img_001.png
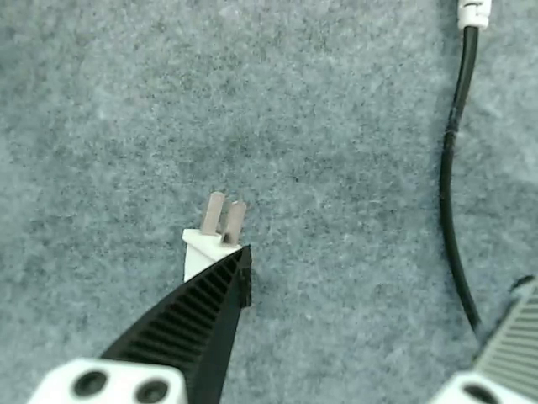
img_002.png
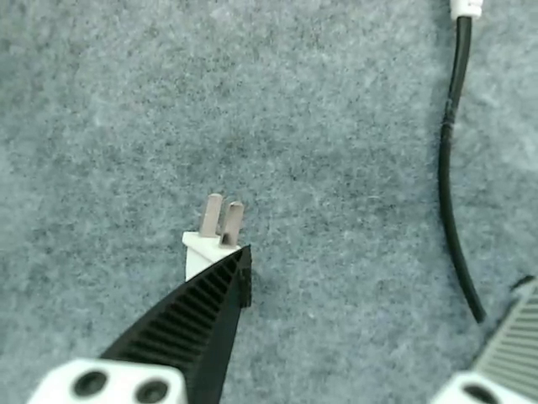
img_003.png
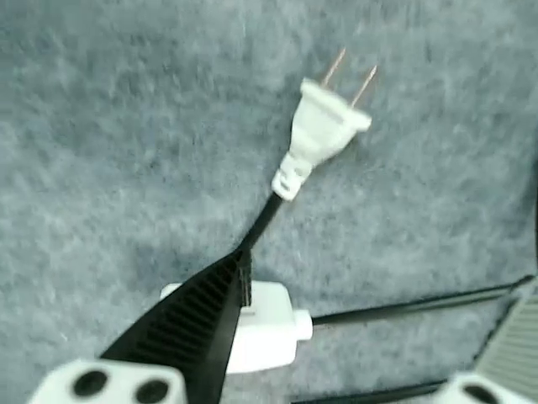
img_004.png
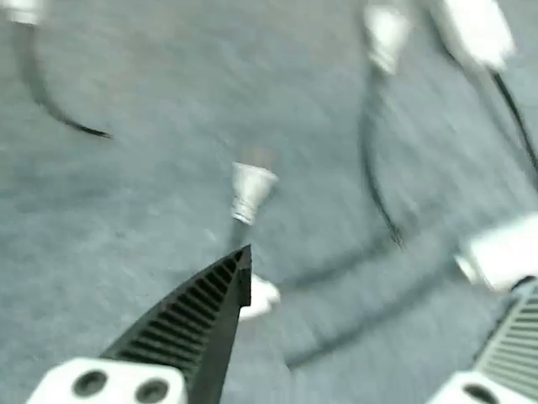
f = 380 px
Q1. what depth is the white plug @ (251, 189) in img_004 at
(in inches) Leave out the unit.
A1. 10.0

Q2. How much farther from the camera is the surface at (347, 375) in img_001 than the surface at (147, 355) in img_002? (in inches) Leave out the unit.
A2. 1.9

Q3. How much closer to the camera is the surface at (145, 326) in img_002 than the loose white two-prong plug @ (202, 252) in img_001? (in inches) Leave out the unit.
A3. 1.4

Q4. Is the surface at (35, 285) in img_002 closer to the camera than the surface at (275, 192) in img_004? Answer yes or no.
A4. Yes

